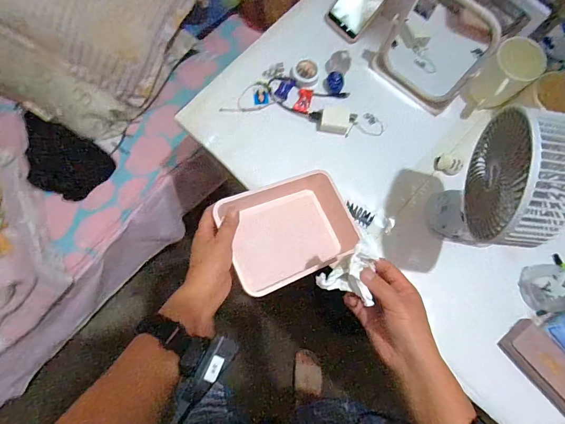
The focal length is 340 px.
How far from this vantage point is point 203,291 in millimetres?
390

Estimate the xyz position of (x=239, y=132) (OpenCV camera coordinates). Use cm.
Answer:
(-8.1, -14.8, 64.3)

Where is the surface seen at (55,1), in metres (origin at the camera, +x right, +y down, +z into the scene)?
(-0.516, -0.478, 0.783)

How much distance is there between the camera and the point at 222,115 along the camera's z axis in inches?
25.29

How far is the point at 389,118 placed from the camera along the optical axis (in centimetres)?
65.6

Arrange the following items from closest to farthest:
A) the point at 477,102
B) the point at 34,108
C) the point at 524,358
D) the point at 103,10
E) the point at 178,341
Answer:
the point at 178,341 → the point at 524,358 → the point at 477,102 → the point at 103,10 → the point at 34,108

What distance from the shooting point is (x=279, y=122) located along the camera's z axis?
2.130 ft

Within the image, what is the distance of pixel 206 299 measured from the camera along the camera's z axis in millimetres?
392

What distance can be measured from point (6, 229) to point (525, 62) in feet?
3.553

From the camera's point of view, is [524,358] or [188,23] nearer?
[524,358]

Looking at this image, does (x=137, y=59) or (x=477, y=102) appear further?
(x=137, y=59)

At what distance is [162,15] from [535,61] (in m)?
0.797

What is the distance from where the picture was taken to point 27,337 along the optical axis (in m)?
0.876

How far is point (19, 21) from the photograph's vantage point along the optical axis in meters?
0.826

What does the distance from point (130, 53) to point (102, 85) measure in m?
0.120

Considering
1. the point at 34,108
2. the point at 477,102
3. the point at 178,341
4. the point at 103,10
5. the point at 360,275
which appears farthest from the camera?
the point at 34,108

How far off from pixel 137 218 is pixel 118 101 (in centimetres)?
30.8

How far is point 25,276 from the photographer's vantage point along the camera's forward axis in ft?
2.505

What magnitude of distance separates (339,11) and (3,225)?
854 mm

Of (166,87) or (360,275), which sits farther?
(166,87)

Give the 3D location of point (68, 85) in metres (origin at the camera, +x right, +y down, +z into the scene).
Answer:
(-0.545, -0.323, 0.876)

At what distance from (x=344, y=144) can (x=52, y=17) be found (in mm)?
748

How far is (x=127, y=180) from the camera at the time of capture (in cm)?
95.7
